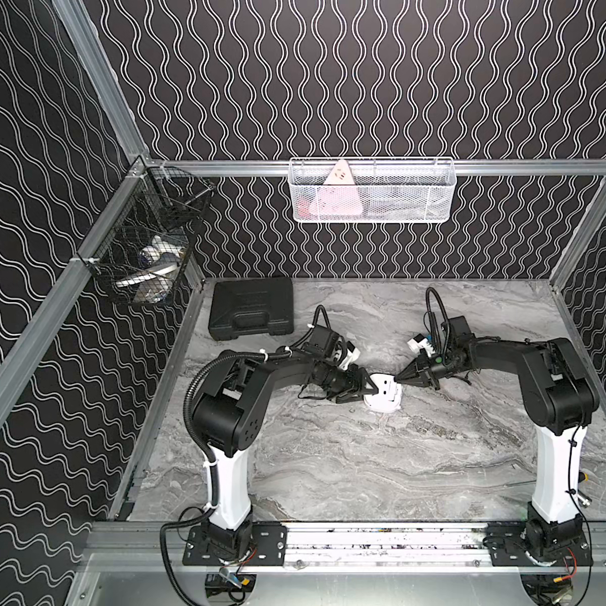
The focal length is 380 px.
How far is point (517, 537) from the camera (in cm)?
76.3
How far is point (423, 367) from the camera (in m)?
0.88
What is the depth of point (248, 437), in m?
0.54
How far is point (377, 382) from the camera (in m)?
0.95
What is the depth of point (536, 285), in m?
1.23
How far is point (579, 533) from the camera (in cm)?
66.3
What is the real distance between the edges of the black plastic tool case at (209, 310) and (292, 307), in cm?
23.8
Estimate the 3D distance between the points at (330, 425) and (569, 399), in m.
0.54
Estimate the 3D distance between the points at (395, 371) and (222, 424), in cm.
57.0
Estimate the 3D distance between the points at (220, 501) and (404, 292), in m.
0.80
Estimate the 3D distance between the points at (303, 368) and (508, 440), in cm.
53.8
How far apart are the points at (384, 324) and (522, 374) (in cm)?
56.2
